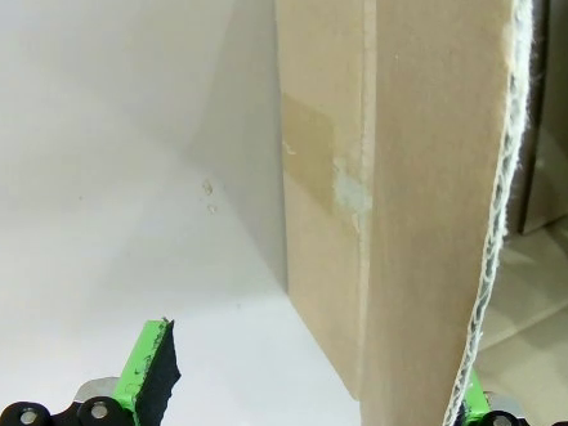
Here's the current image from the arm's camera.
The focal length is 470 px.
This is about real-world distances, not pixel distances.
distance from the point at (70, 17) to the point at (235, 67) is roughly 9.4 centimeters
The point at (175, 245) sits 28.0 centimeters from the camera.
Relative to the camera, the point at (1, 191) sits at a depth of 22.4 centimeters.
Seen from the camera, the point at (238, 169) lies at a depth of 27.5 centimeters.
